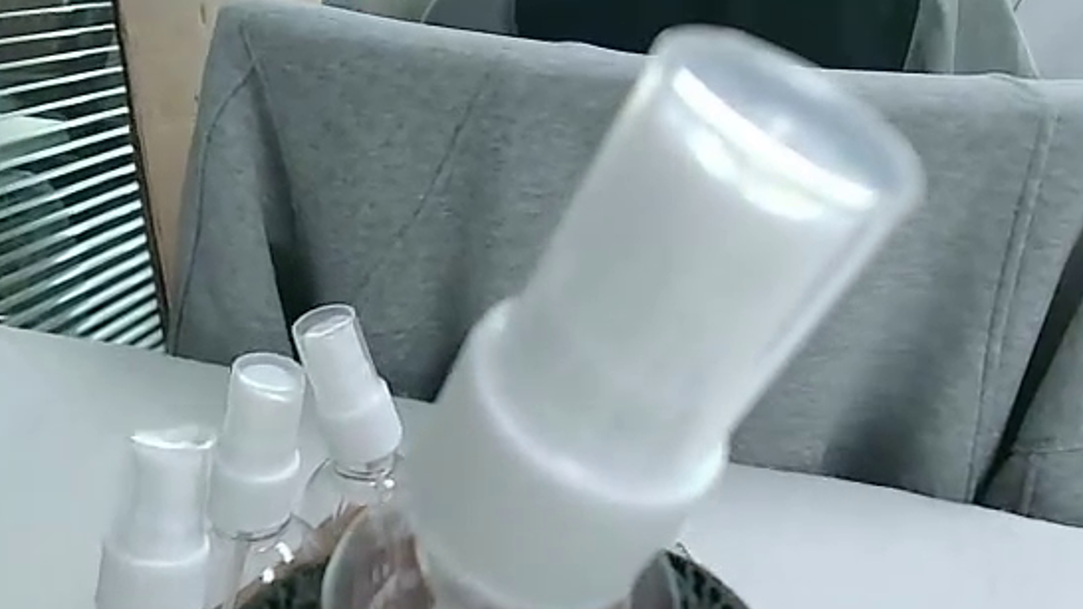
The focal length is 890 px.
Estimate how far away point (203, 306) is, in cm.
51.2
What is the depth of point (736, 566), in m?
0.41
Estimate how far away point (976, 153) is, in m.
0.36
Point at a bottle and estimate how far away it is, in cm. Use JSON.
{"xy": [151, 584], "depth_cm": 18.5}
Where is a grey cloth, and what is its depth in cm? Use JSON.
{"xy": [385, 167], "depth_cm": 43.5}
